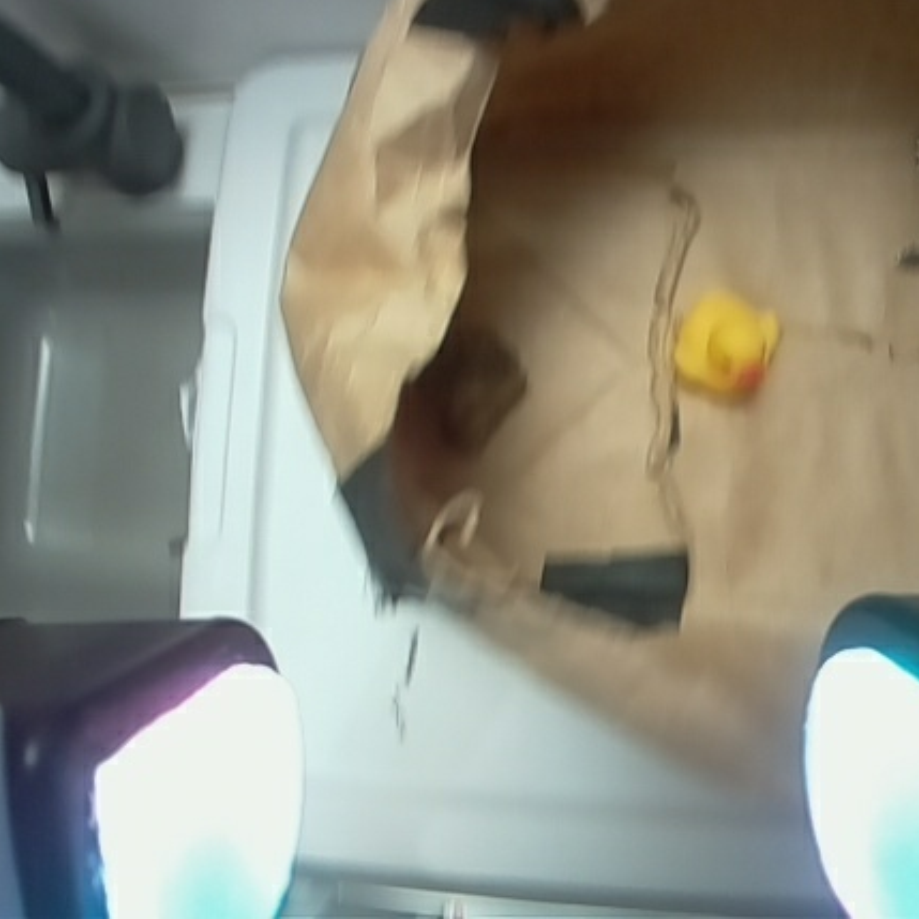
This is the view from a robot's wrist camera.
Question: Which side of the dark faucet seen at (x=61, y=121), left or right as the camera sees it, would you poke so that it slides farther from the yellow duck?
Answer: Right.

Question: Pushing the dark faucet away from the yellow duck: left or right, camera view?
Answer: Left.

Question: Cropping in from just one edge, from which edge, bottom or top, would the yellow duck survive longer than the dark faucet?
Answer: Top.

